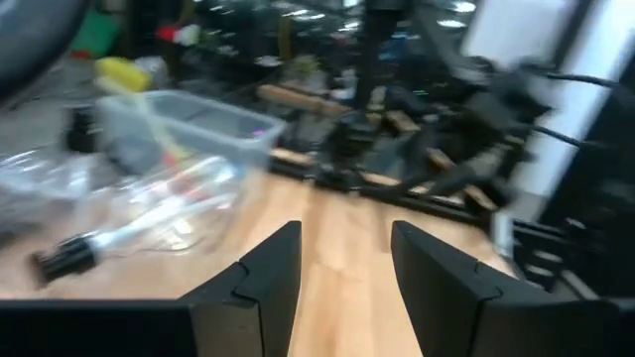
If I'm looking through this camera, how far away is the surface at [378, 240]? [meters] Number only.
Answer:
0.578
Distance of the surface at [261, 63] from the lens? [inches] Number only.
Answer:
155.8
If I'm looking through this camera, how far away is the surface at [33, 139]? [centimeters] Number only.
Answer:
233.1
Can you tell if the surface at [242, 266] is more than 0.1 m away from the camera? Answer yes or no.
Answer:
No
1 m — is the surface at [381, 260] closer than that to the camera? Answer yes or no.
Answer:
Yes
